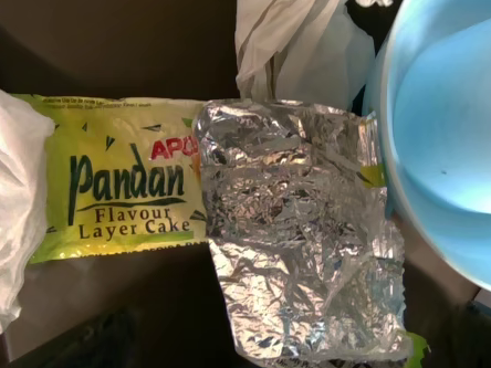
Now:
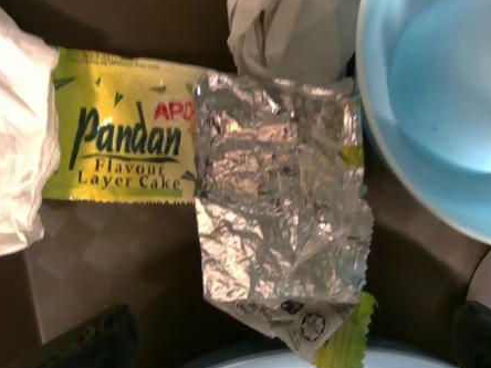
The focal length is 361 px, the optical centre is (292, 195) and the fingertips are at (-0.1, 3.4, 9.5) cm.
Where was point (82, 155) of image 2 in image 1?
[80, 207]
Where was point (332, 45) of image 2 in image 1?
[340, 84]
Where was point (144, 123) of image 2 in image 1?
[141, 164]
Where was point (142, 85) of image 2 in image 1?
[134, 126]
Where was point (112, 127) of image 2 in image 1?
[107, 173]
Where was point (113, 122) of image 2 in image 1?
[107, 167]
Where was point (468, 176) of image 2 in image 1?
[469, 216]
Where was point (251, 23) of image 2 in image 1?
[264, 65]
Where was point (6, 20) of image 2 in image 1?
out of view
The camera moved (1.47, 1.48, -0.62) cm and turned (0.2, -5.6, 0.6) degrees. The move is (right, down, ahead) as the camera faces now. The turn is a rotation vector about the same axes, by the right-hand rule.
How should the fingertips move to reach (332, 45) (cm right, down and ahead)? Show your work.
Match in image 1: (340, 84)
Lens distortion: small
Corrected for the turn = (340, 84) rotated by (-0.2, 5.6, -0.6) degrees = (375, 83)
Shift in x = 375 - 332 = 43 px
Pixels from centre = 375 - 292 = 83 px
Depth = (focal length * move right - pixels from centre * move ahead) / shift = (361 * 1.47 - 83 * (-0.62)) / 43 = (530.67 - (-51.46)) / 43 = 582.13 / 43 = 13.5 cm
Right of the camera = (x - centre x) * depth / focal length = (332 - 292) * 13.5 / 361 = 1.5 cm
Down from the camera = (y - centre y) * depth / focal length = (45 - 195) * 13.5 / 361 = -5.6 cm
Offset = (right, down, depth) - fingertips = (1.5, -5.6, 13.5) - (-0.1, 3.4, 9.5) = (1.6, -9.0, 4.0) cm
Between the fingers? no
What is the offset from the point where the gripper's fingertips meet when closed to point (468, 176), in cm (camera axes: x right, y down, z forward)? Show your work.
Match in image 1: (469, 216)
Lens distortion: small
Corrected for the turn = (469, 216) rotated by (-0.2, 5.6, -0.6) degrees = (515, 216)
Shift in x = 515 - 468 = 47 px
Pixels from centre = 515 - 292 = 223 px
Depth = (focal length * move right - pixels from centre * move ahead) / shift = (361 * 1.47 - 223 * (-0.62)) / 47 = (530.67 - (-138.26)) / 47 = 668.93 / 47 = 14.2 cm
Right of the camera = (x - centre x) * depth / focal length = (468 - 292) * 14.2 / 361 = 6.9 cm
Down from the camera = (y - centre y) * depth / focal length = (176 - 195) * 14.2 / 361 = -0.7 cm
Offset = (right, down, depth) - fingertips = (6.9, -0.7, 14.2) - (-0.1, 3.4, 9.5) = (7.0, -4.1, 4.7) cm
Between the fingers? no
